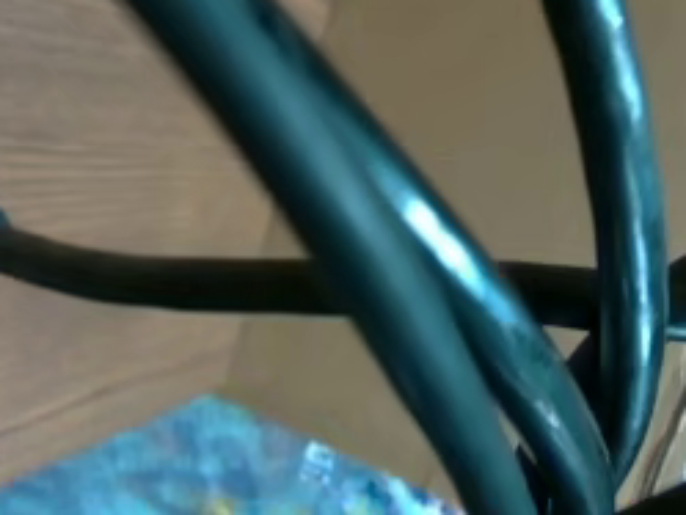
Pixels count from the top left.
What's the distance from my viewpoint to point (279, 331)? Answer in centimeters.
roughly 93.6 centimeters
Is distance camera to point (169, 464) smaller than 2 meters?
yes
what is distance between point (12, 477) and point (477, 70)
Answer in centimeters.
roughly 49.8 centimeters
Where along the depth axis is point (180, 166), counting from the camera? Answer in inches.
roughly 29.6 inches
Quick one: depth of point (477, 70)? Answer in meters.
roughly 0.814 meters
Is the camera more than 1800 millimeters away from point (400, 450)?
no
